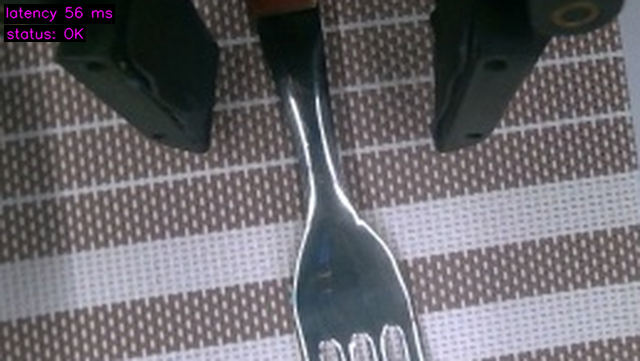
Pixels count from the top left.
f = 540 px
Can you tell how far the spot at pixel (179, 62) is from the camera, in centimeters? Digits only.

8.3

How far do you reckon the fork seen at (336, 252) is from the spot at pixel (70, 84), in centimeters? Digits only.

6.5

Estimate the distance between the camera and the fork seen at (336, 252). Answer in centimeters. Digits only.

11.0

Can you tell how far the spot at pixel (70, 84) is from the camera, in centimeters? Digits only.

11.5

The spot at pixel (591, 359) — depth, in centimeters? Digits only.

11.0

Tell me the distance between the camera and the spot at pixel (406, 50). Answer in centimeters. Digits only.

11.1

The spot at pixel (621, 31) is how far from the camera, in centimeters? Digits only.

10.8

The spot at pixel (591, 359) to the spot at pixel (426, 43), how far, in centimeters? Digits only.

7.5

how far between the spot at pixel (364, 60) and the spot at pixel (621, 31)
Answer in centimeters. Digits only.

5.6

